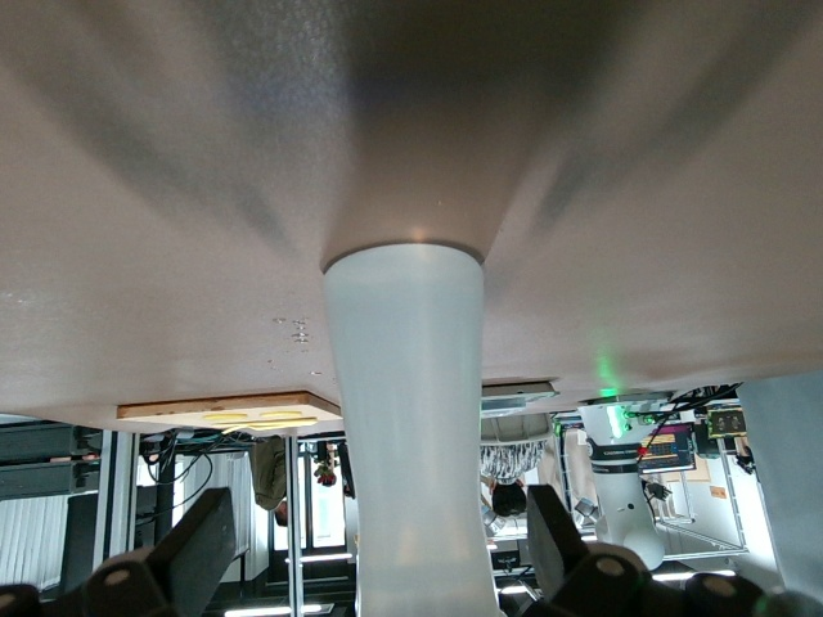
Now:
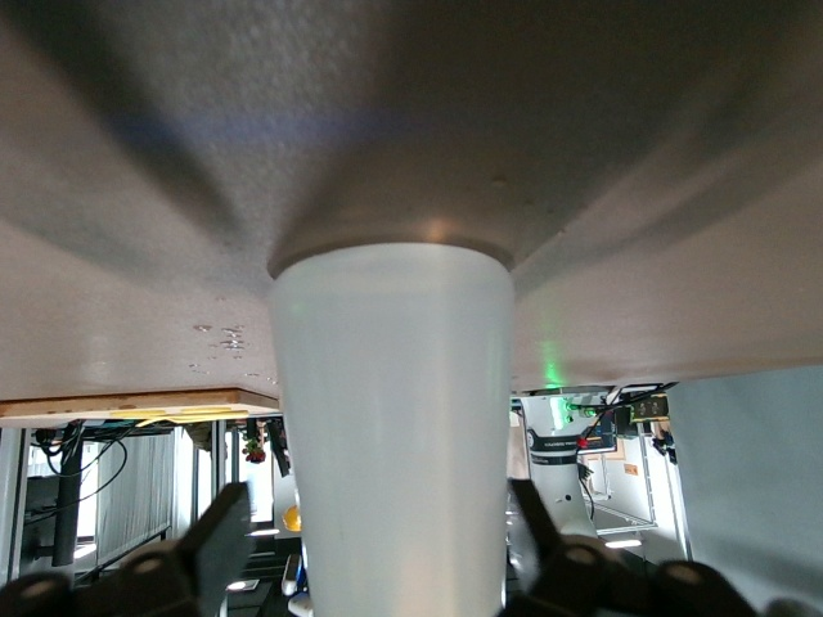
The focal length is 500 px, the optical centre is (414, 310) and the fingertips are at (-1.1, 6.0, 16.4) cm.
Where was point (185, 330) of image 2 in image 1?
[266, 324]
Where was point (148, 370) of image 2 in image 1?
[236, 368]
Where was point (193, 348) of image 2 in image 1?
[271, 342]
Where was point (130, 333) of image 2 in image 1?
[222, 328]
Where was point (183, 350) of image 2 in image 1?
[263, 344]
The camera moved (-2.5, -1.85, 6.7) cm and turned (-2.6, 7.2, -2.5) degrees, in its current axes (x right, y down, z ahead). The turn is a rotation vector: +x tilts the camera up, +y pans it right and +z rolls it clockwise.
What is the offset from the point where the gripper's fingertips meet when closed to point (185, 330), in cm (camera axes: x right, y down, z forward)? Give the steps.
Same point in image 1: (266, 324)
Lens distortion: small
With the camera's turn undone = (266, 324) rotated by (2.6, -7.2, 2.5) degrees = (195, 293)
Parallax in y = 293 - 330 = -37 px
Pixels from centre = 293 - 310 = -17 px
Depth = (focal length × move down - pixels from centre × move ahead) / parallax = (500 × (-1.85) - (-17) × 6.7) / (-37) = (-925 - (-113.9)) / (-37) = -811.1 / (-37) = 21.9 cm
Right of the camera = (x - centre x) × depth / focal length = (185 - 414) × 21.9 / 500 = -10.0 cm
Down from the camera = (y - centre y) × depth / focal length = (330 - 310) × 21.9 / 500 = 0.9 cm
From the fingertips = (right, down, depth) - fingertips = (-10.0, 0.9, 21.9) - (-1.1, 6.0, 16.4) = (-8.9, -5.1, 5.5) cm
Would closing now pinch that exact spot? no
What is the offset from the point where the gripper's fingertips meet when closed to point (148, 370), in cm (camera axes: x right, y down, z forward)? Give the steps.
Same point in image 1: (236, 368)
Lens distortion: small
With the camera's turn undone = (236, 368) rotated by (2.6, -7.2, 2.5) degrees = (160, 338)
Parallax in y = 338 - 370 = -32 px
Pixels from centre = 338 - 310 = 28 px
Depth = (focal length × move down - pixels from centre × move ahead) / parallax = (500 × (-1.85) - 28 × 6.7) / (-32) = (-925 - 187.6) / (-32) = -1112.6 / (-32) = 34.8 cm
Right of the camera ≈ -18.8 cm
Down from the camera ≈ 4.2 cm
From the fingertips = (right, down, depth) - fingertips = (-18.8, 4.2, 34.8) - (-1.1, 6.0, 16.4) = (-17.7, -1.8, 18.4) cm
Would closing now pinch that exact spot? no
